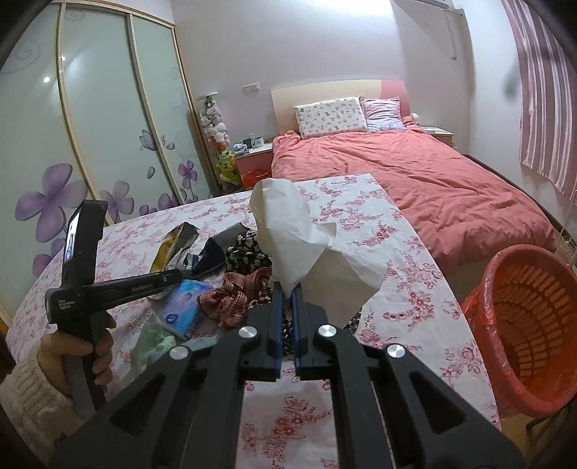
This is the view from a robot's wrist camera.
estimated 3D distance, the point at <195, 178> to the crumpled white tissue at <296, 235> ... 225cm
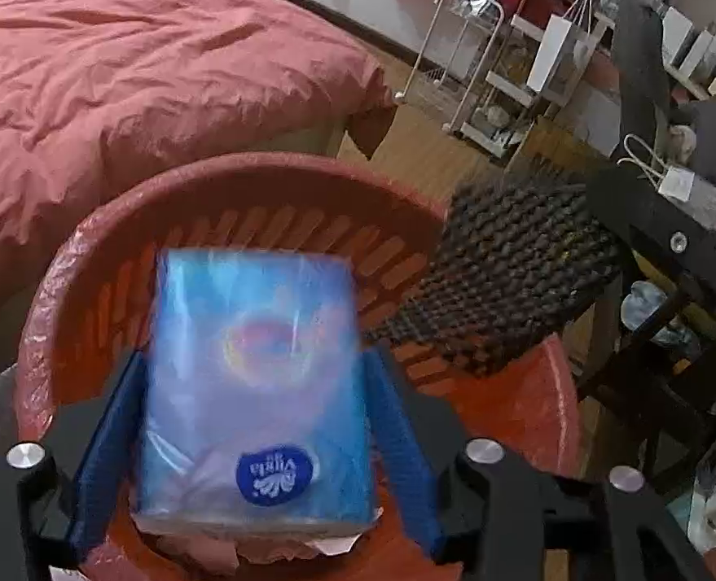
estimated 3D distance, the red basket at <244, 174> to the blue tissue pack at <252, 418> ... 21cm
